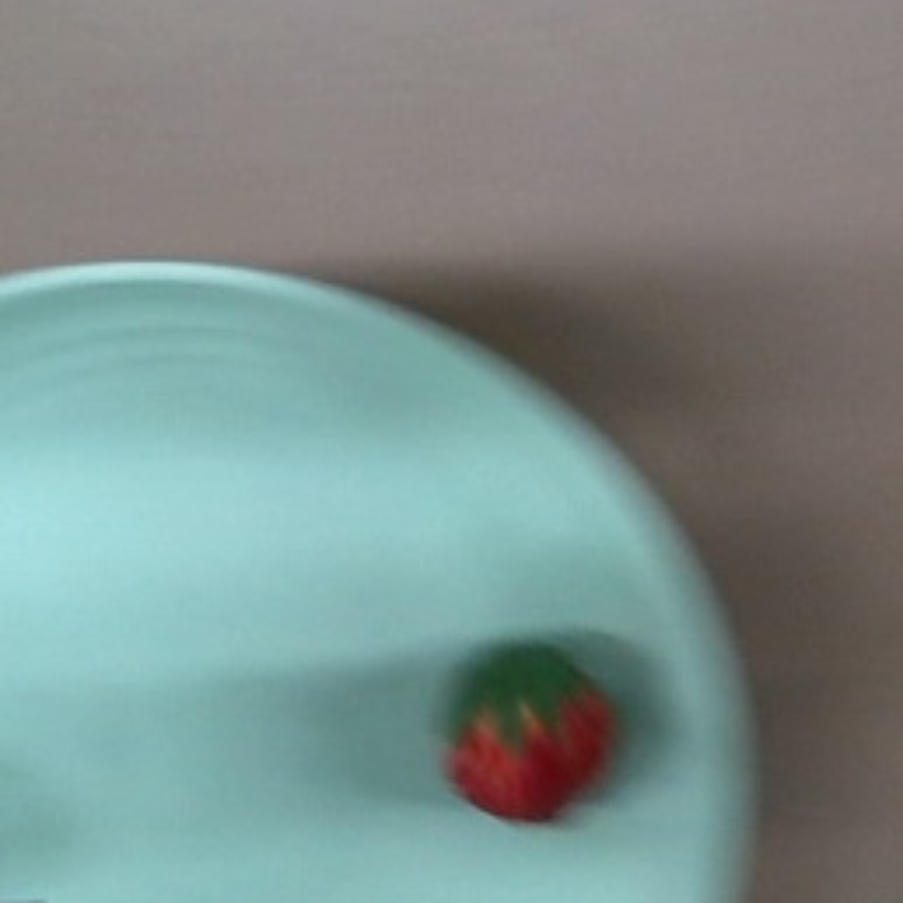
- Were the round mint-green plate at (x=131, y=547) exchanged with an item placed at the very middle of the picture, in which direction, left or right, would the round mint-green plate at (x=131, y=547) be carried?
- Right.
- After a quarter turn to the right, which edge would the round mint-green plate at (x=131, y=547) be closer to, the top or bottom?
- Top.
